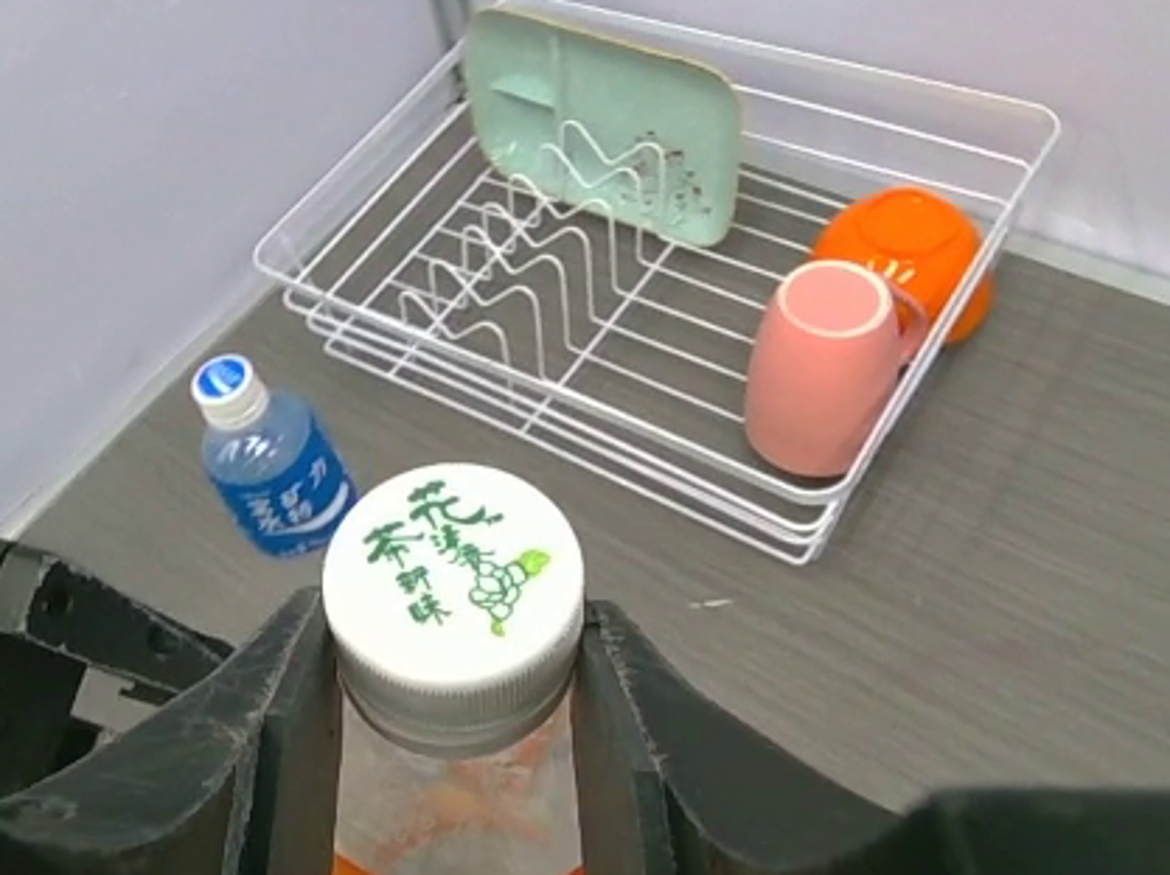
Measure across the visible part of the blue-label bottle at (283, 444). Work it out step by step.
Physical size ≈ 6.2 cm
Edges: (211, 483), (322, 423)
Size in pixels = √((322 − 211)² + (483 − 423)²) = 126 px
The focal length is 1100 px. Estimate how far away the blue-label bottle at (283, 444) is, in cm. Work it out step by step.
Distance = focal length × physical size / size in pixels = 1100 × 6.2 / 126 = 54.1 cm
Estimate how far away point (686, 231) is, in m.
0.756
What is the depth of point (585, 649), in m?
0.133
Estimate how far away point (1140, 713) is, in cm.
54.4
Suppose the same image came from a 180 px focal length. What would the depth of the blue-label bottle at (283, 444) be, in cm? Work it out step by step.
Distance = focal length × physical size / size in pixels = 180 × 6.2 / 126 = 8.9 cm
